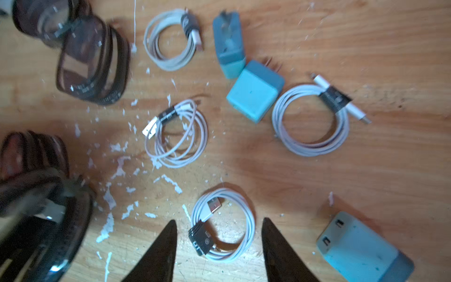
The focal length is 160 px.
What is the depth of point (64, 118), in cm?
24.3
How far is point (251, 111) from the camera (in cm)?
15.2
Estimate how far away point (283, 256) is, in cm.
6.7
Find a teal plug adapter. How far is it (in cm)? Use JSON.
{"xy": [256, 90], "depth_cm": 15.3}
